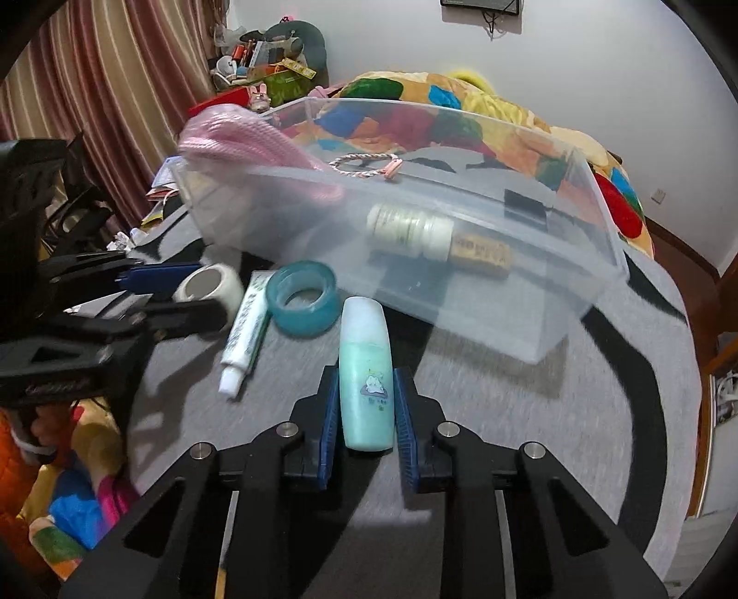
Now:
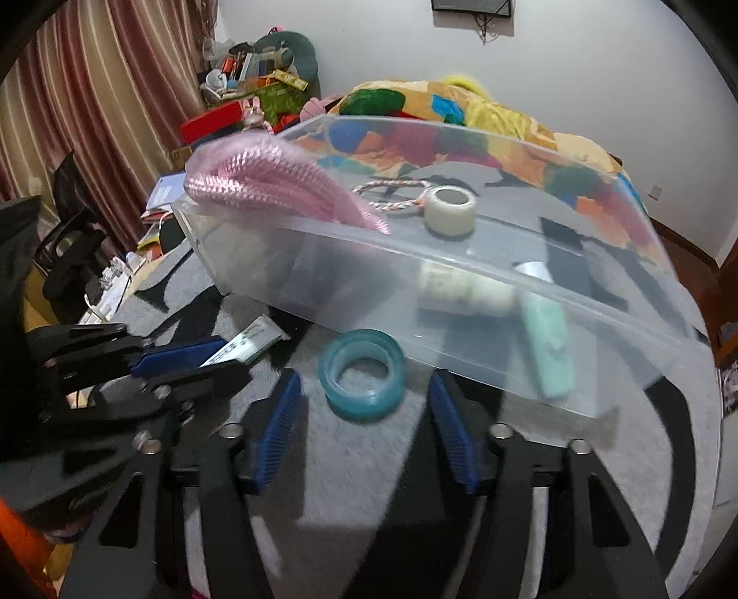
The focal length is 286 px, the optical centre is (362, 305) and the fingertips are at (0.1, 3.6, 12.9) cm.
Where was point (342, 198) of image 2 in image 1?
[292, 152]
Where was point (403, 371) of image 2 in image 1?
[335, 295]
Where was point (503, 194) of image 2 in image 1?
[481, 173]
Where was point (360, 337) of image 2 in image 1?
[304, 267]
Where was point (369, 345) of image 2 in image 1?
[311, 274]
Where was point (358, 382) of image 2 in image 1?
[299, 306]
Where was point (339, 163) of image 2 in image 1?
[334, 146]
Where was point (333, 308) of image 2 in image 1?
[295, 251]
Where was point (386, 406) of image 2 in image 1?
[317, 323]
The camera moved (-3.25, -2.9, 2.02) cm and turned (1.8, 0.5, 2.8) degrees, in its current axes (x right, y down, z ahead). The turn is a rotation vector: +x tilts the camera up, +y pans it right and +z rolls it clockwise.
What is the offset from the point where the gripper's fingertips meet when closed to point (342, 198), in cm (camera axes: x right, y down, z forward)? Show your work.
Match in image 1: (292, 152)
Lens distortion: too large to triangulate
Estimated depth ≈ 11.4 cm
Right of the camera ≈ -0.9 cm
Down from the camera ≈ -4.5 cm
From the fingertips = (right, down, depth) − fingertips = (-0.9, -4.5, 11.4) − (0.1, 3.6, 12.9) = (-1.0, -8.1, -1.5) cm
Between the fingers? no
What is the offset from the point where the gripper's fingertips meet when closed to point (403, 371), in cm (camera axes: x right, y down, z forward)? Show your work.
Match in image 1: (335, 295)
Lens distortion: small
Corrected for the turn = (335, 295) rotated by (-1.8, -0.5, -2.8) degrees = (332, 305)
Parallax in x = 332 − 403 = -71 px
Pixels from centre = 332 − 362 = -30 px
Depth = (focal length × move right − pixels from centre × move ahead) / parallax = (286 × (-3.25) − (-30) × 2.02) / (-71) = (-929.5 − (-60.6)) / (-71) = -868.9 / (-71) = 12.2 cm
Right of the camera = (x − centre x) × depth / focal length = (403 − 362) × 12.2 / 286 = 1.7 cm
Down from the camera = (y − centre y) × depth / focal length = (371 − 305) × 12.2 / 286 = 2.8 cm
From the fingertips = (right, down, depth) − fingertips = (1.7, 2.8, 12.2) − (0.1, 3.6, 12.9) = (1.6, -0.8, -0.7) cm
Between the fingers? yes
